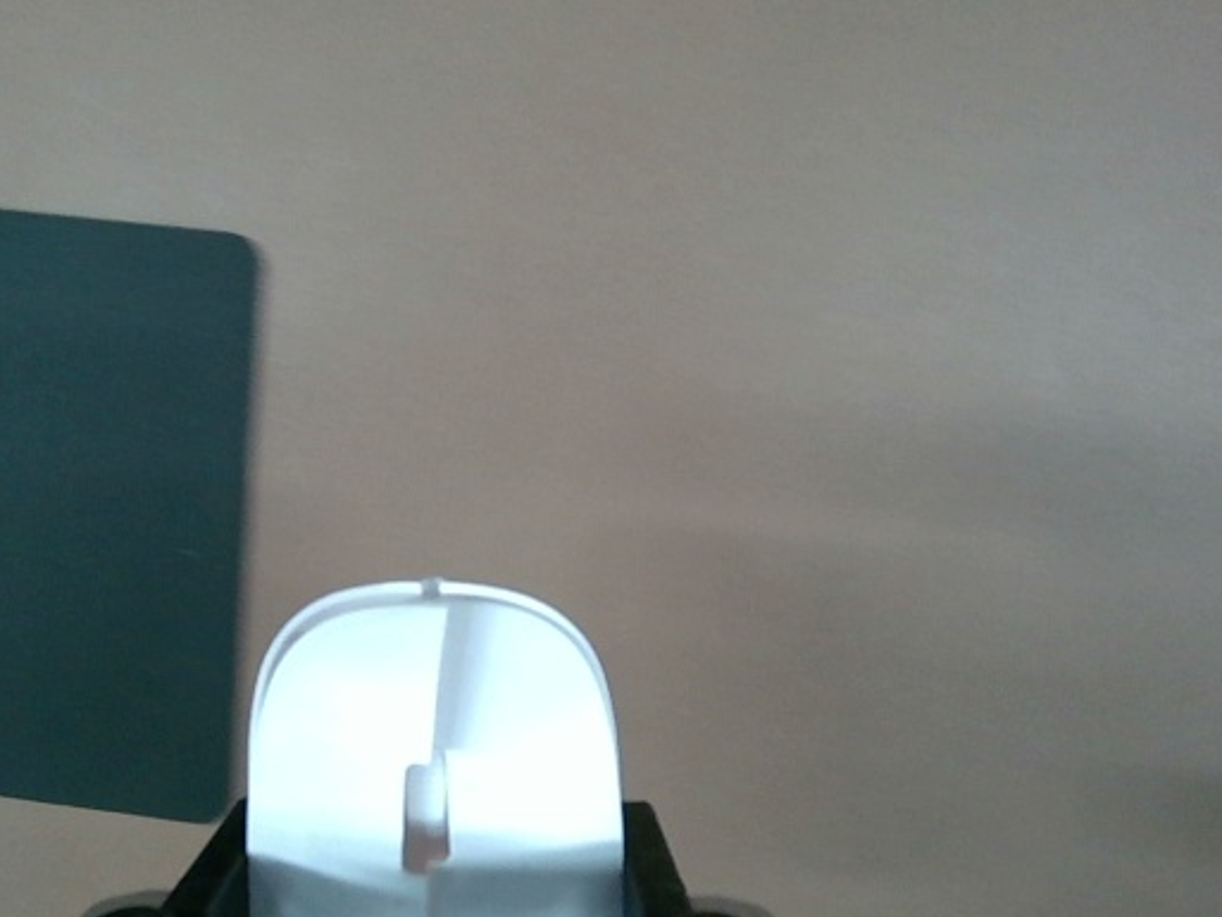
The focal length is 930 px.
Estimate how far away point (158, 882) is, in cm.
34.3
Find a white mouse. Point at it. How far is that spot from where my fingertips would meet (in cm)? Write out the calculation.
Where the fingertips would meet: pixel (442, 876), depth ≈ 16.4 cm
White mouse: pixel (437, 851), depth ≈ 12.8 cm
Ahead = object depth − fingertip depth = 12.8 − 16.4 = -3.6 cm
Right of the fingertips ≈ 0.2 cm
Down from the fingertips ≈ -1.7 cm
Total distance = √(ahead² + right² + down²) = √((-3.6)² + 0.2² + (-1.7)²) = 4.0 cm
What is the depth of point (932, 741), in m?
0.311
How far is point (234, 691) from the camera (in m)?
0.325
